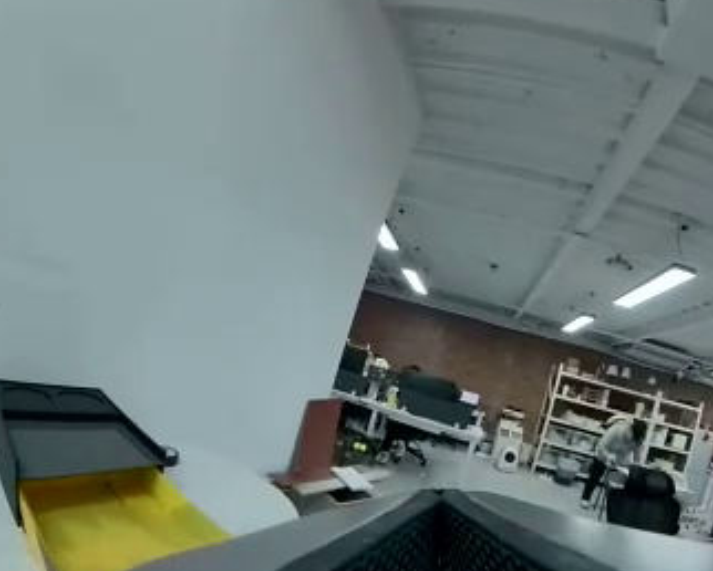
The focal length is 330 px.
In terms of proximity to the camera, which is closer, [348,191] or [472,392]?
[348,191]

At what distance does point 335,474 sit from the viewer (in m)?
1.41

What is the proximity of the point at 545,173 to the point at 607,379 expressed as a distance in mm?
3438

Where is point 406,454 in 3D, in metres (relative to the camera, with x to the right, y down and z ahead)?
(0.589, 2.220, 3.975)

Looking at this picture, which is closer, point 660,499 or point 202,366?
point 202,366

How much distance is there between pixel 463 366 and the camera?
4400 mm

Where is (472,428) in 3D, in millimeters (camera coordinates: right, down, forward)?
(1209, 1536, 3188)

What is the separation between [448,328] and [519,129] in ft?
10.65

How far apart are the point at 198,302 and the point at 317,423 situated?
1066mm

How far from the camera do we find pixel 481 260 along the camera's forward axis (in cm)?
412.2

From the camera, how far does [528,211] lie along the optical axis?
269.4 cm

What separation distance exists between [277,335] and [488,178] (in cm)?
211.1

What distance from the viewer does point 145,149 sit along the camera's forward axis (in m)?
0.66

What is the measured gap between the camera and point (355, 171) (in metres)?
1.52

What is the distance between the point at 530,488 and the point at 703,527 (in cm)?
255.8

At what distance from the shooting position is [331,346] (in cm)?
170.8

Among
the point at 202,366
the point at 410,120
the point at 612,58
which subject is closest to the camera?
the point at 202,366

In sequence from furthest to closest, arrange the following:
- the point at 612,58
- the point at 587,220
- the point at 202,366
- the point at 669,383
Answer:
the point at 669,383 > the point at 587,220 > the point at 612,58 > the point at 202,366

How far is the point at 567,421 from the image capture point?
375.2 centimetres

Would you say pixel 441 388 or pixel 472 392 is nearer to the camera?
pixel 441 388

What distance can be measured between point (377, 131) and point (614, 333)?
4440mm

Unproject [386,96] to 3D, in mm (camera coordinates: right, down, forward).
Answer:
(117, -951, 1581)

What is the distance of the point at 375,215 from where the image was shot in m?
1.85
